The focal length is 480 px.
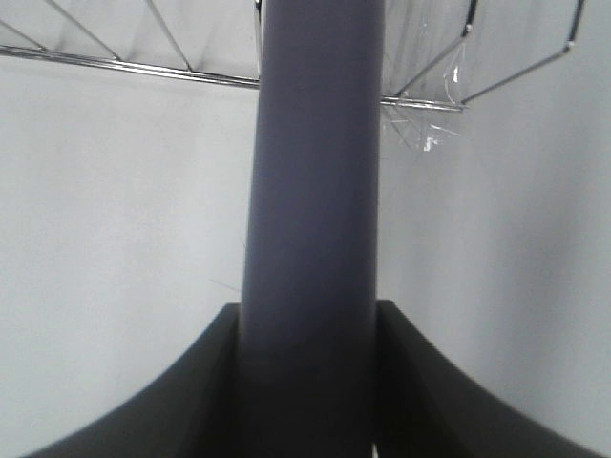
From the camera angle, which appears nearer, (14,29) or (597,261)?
(14,29)

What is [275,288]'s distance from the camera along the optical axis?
0.295ft

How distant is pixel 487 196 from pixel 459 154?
3.0 cm

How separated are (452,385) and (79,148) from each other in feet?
0.791

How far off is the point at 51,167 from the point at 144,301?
89 millimetres

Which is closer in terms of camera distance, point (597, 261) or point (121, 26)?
point (121, 26)

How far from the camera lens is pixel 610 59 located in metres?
0.268

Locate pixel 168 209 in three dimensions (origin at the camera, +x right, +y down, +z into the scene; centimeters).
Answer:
(-7.7, -0.2, 26.8)

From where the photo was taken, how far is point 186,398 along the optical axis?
7.5 centimetres

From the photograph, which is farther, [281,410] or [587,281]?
[587,281]

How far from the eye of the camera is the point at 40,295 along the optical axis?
10.63 inches

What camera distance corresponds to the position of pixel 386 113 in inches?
10.54

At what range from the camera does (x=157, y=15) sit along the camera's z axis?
251mm

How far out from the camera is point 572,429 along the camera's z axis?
0.982ft

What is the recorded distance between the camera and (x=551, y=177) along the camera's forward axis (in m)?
0.277

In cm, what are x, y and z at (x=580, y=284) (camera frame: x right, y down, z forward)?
(16.3, 4.3, 28.6)

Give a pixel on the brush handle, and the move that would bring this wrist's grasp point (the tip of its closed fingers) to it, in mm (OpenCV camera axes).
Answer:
[310, 191], offset (1, -35, -31)

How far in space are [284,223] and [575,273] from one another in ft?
0.842
